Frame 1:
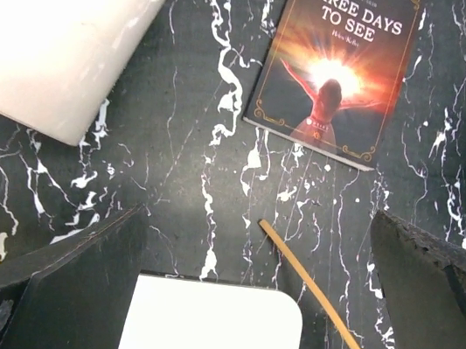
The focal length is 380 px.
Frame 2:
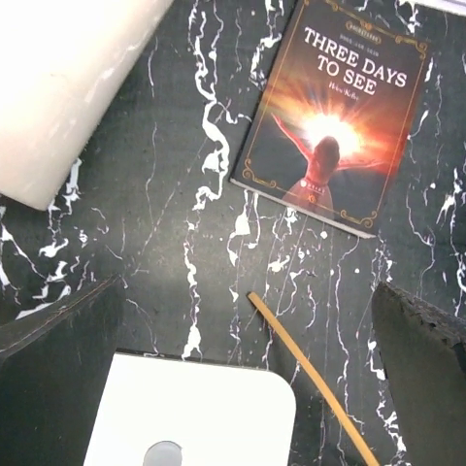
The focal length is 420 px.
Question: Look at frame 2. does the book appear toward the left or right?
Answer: Right.

